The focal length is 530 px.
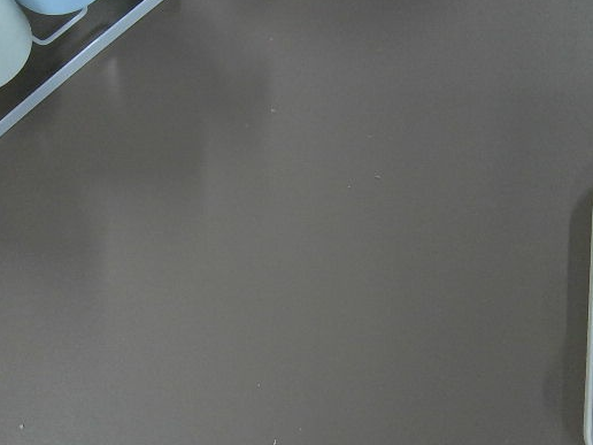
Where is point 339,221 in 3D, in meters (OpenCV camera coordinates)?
(0.031, -0.001, 0.390)

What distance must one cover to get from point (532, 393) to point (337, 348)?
142mm

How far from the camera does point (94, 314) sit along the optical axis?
38.6 centimetres

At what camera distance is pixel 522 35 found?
39.8 cm

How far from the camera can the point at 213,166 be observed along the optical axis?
392 millimetres

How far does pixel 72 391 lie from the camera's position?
383 millimetres

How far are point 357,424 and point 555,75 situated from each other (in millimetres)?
289

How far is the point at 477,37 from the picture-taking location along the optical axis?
39.8cm

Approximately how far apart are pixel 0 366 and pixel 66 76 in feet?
0.723

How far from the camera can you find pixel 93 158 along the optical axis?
393mm

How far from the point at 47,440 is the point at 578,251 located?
41.0cm

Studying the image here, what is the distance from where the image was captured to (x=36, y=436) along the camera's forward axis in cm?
38.1

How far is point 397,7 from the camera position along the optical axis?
1.309 ft

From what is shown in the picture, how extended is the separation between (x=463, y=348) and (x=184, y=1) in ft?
1.066

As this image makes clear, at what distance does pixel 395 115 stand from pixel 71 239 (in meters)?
0.255

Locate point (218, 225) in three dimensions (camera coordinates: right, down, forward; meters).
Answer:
(-0.057, 0.003, 0.390)

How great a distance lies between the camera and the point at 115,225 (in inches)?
15.35

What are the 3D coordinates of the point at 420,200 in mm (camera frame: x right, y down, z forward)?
(89, -16, 391)
